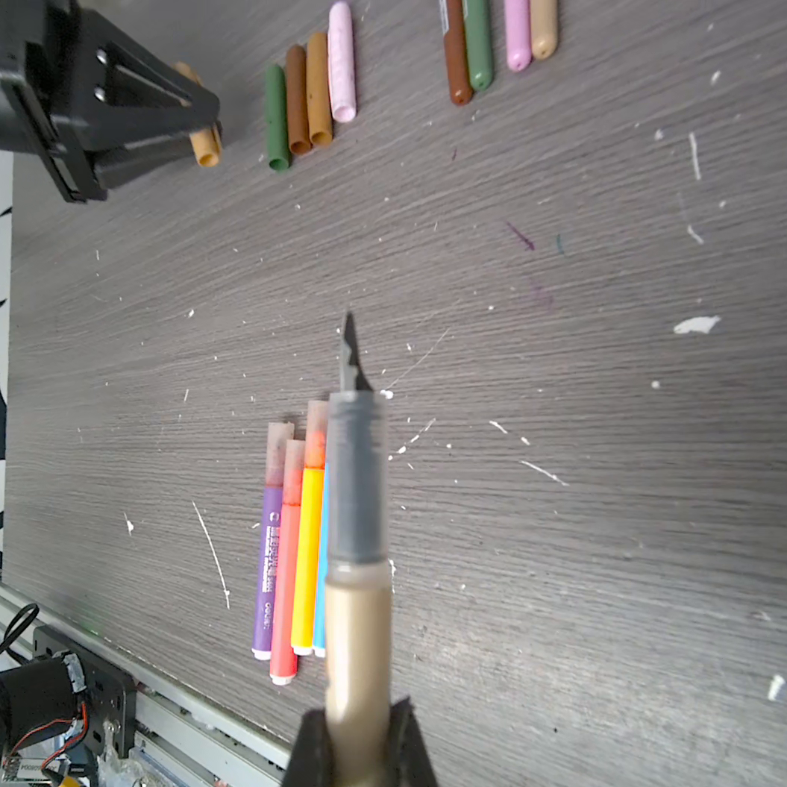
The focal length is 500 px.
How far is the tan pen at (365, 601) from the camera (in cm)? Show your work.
Actual span ≈ 1.1 cm
Edges: (325, 601), (391, 601)
Span in the image = 391 - 325 = 66 px
Depth = focal length * actual span / span in the image = 500 * 1.1 / 66 = 8.3 cm
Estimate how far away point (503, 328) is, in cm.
22.3
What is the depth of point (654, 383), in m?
0.185
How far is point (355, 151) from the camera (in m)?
0.279
